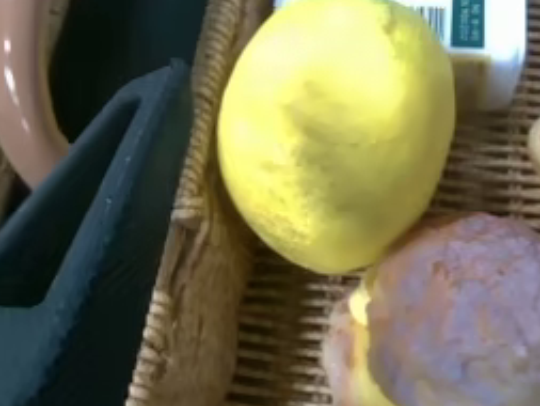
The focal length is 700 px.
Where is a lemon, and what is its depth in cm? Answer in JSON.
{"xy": [340, 92], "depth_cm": 16.4}
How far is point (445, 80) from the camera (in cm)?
18.1
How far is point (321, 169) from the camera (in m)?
0.165
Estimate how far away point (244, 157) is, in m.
0.169
